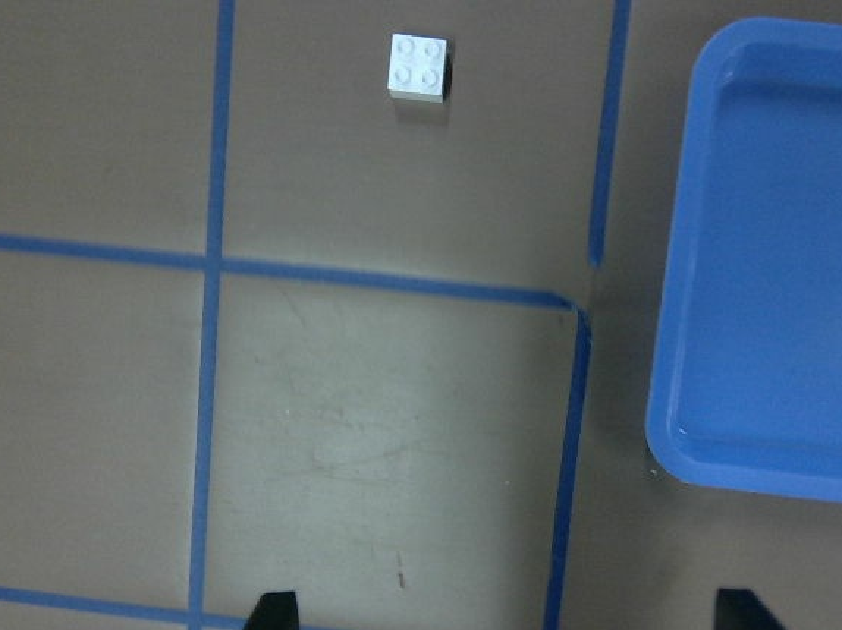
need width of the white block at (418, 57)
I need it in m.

0.033 m

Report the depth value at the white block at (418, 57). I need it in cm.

40.6 cm

